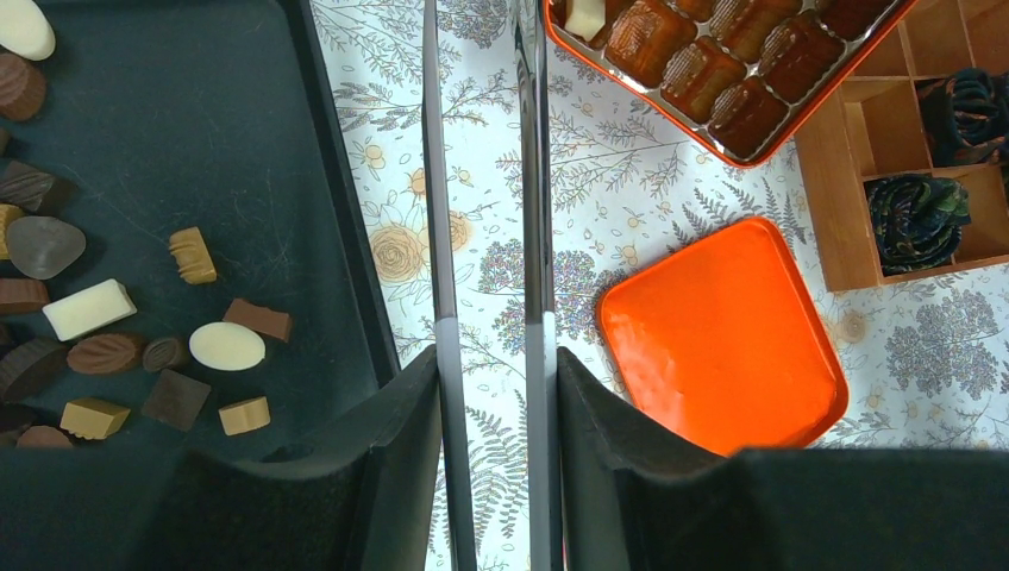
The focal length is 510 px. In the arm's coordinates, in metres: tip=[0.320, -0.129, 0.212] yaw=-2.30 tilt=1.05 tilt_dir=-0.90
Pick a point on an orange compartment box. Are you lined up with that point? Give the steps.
Orange compartment box: at (733, 64)
Going straight down, the gripper lands at: (499, 355)
Gap right in the picture ≈ 0.176 m
Gap up in the picture ≈ 0.184 m
Picture right, in the arm's axes = (cos(yaw), sin(yaw)) = (cos(-2.30), sin(-2.30)) = (-0.666, -0.746)
Picture up, in the arm's axes = (-sin(yaw), cos(yaw)) = (0.746, -0.666)
Move = gap right * picture right + gap up * picture up = 0.176 * (-0.666, -0.746) + 0.184 * (0.746, -0.666) = (0.020, -0.254) m
New position = tip + move = (0.320, -0.129) + (0.020, -0.254) = (0.340, -0.383) m
Length of the move = sqrt(0.020^2 + (-0.254)^2) = 0.255 m
Lined up (within 0.02 m)? 0.255 >= 0.02, so no
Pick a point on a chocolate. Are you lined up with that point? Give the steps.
Chocolate: at (106, 353)
Going straight down, the gripper lands at: (499, 355)
Gap right in the picture ≈ -0.172 m
Gap up in the picture ≈ 0.005 m
Picture right, in the arm's axes = (cos(yaw), sin(yaw)) = (cos(-2.30), sin(-2.30)) = (-0.666, -0.746)
Picture up, in the arm's axes = (-sin(yaw), cos(yaw)) = (0.746, -0.666)
Move = gap right * picture right + gap up * picture up = -0.172 * (-0.666, -0.746) + 0.005 * (0.746, -0.666) = (0.118, 0.125) m
New position = tip + move = (0.320, -0.129) + (0.118, 0.125) = (0.438, -0.004) m
Length of the move = sqrt(0.118^2 + 0.125^2) = 0.172 m
Lined up (within 0.02 m)? 0.172 >= 0.02, so no
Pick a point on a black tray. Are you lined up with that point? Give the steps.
Black tray: at (187, 125)
Going straight down, the gripper lands at: (499, 355)
Gap right in the picture ≈ -0.148 m
Gap up in the picture ≈ 0.147 m
Picture right, in the arm's axes = (cos(yaw), sin(yaw)) = (cos(-2.30), sin(-2.30)) = (-0.666, -0.746)
Picture up, in the arm's axes = (-sin(yaw), cos(yaw)) = (0.746, -0.666)
Move = gap right * picture right + gap up * picture up = -0.148 * (-0.666, -0.746) + 0.147 * (0.746, -0.666) = (0.208, 0.013) m
New position = tip + move = (0.320, -0.129) + (0.208, 0.013) = (0.528, -0.116) m
Length of the move = sqrt(0.208^2 + 0.013^2) = 0.208 m
Lined up (within 0.02 m)? 0.208 >= 0.02, so no
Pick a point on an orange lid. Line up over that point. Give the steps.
Orange lid: at (713, 326)
Going straight down, the gripper lands at: (499, 355)
Gap right in the picture ≈ 0.233 m
Gap up in the picture ≈ 0.031 m
Picture right, in the arm's axes = (cos(yaw), sin(yaw)) = (cos(-2.30), sin(-2.30)) = (-0.666, -0.746)
Picture up, in the arm's axes = (-sin(yaw), cos(yaw)) = (0.746, -0.666)
Move = gap right * picture right + gap up * picture up = 0.233 * (-0.666, -0.746) + 0.031 * (0.746, -0.666) = (-0.132, -0.194) m
New position = tip + move = (0.320, -0.129) + (-0.132, -0.194) = (0.188, -0.323) m
Length of the move = sqrt((-0.132)^2 + (-0.194)^2) = 0.235 m
Lined up to begin with (within 0.02 m)? 0.235 >= 0.02, so no
